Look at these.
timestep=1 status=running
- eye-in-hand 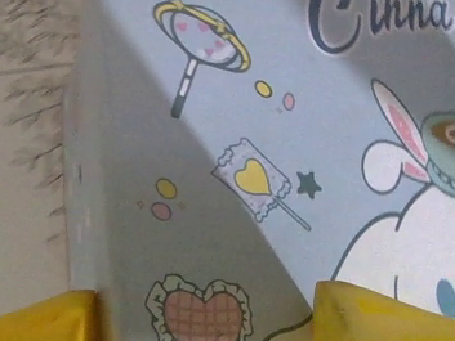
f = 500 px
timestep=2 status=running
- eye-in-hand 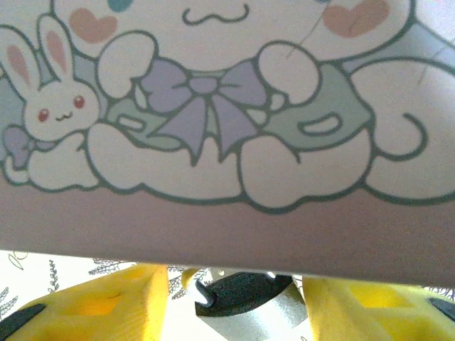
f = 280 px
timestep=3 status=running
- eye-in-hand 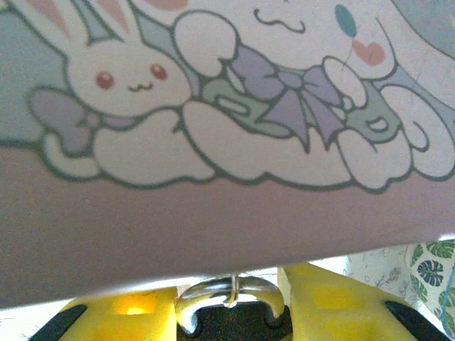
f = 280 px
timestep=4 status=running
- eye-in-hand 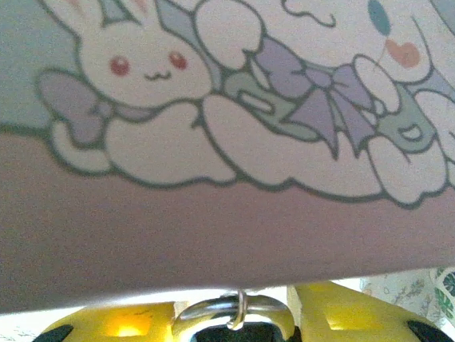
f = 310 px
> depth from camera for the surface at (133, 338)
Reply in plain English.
Roughly 0.060 m from the viewpoint.
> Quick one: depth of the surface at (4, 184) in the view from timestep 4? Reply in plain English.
About 0.047 m.
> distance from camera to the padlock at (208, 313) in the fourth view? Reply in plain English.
Depth: 0.080 m.
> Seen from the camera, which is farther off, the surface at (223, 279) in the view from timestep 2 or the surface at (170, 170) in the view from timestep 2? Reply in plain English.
The surface at (223, 279) in the view from timestep 2 lies farther out.
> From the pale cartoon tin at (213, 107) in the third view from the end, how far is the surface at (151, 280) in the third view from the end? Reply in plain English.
They're about 0.058 m apart.
